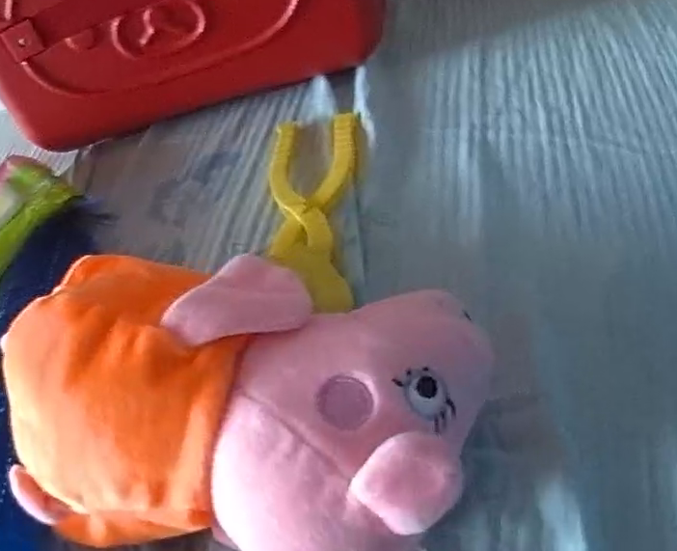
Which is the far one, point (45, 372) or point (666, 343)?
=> point (666, 343)
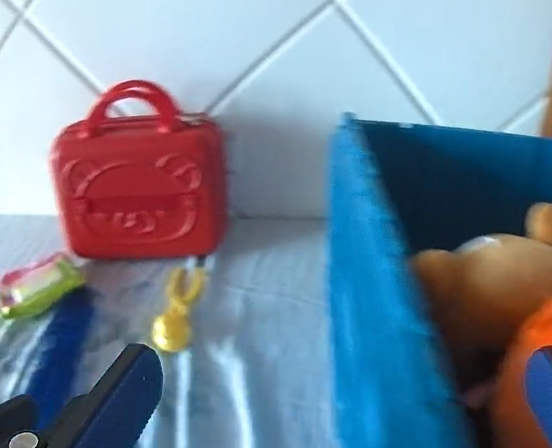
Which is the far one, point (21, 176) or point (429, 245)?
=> point (21, 176)
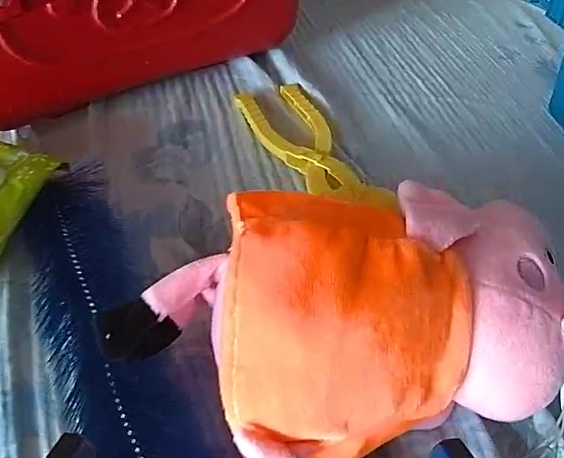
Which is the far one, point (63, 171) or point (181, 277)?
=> point (63, 171)
